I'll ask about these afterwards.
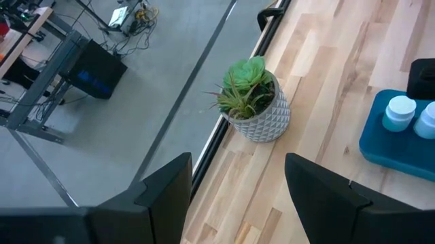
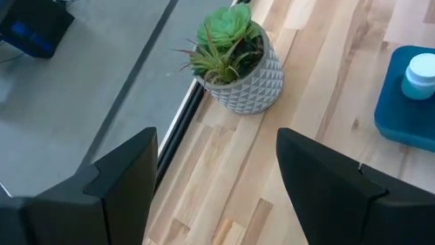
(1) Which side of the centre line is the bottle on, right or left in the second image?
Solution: right
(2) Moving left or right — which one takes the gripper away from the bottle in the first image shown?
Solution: left
